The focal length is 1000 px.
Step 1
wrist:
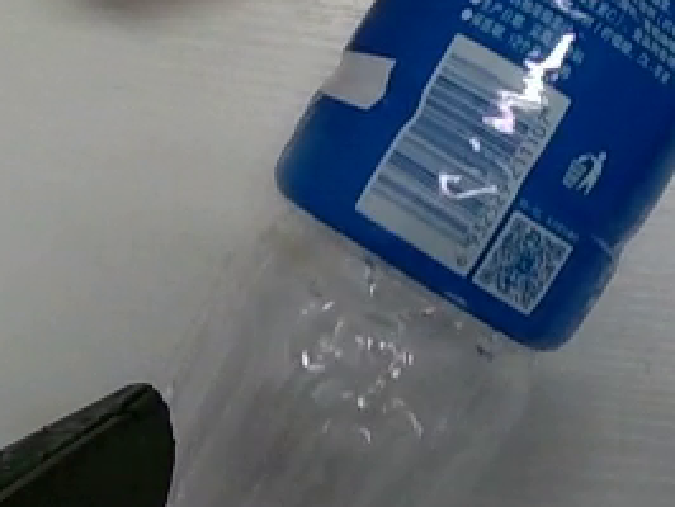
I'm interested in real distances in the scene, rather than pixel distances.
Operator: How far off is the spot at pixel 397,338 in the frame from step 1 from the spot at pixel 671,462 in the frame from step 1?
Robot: 2.7 inches
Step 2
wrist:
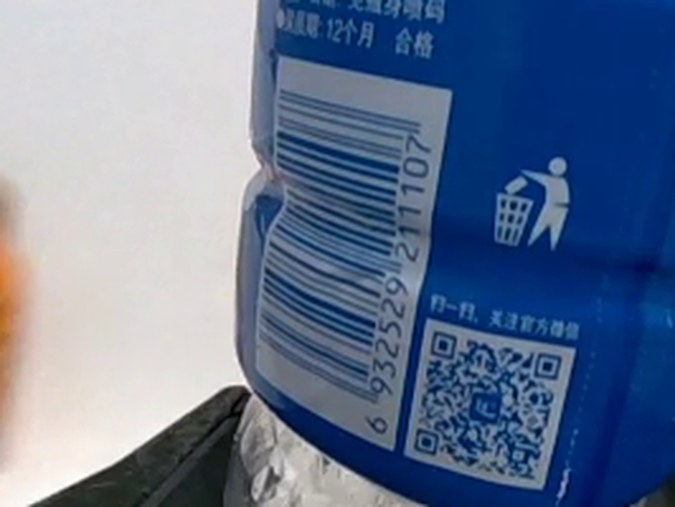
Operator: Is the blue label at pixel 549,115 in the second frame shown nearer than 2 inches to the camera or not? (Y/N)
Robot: N
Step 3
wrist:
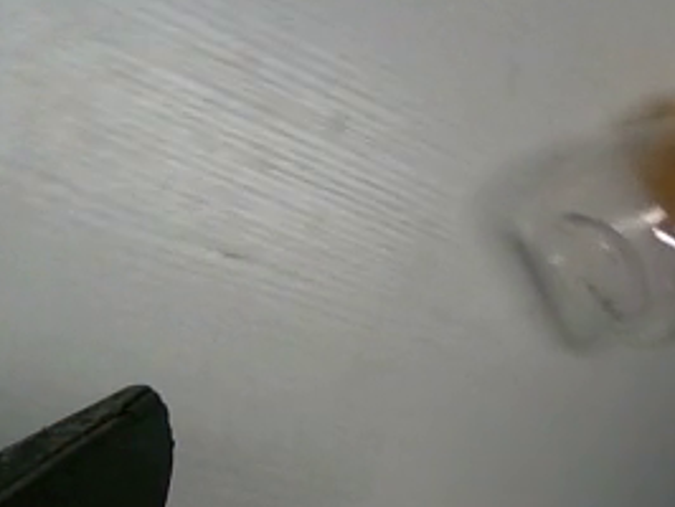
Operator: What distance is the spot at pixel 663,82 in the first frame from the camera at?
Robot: 6.2 inches
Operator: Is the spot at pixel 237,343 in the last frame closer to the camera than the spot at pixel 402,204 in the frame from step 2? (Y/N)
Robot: N
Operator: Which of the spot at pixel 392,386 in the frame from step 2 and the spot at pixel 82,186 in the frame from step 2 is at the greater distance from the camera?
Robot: the spot at pixel 82,186 in the frame from step 2
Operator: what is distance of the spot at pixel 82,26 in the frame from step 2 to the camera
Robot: 22.3 inches
